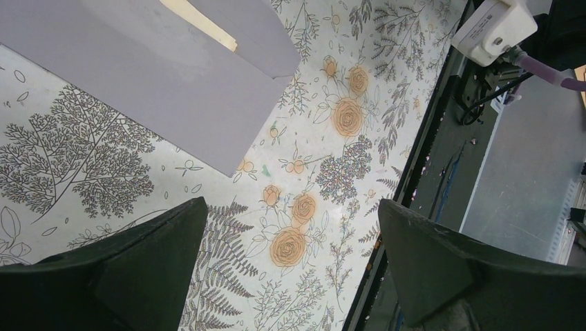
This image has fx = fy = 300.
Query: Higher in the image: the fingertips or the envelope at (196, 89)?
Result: the envelope at (196, 89)
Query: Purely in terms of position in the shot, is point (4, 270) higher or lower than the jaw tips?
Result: lower
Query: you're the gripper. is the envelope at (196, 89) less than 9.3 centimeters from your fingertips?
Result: no
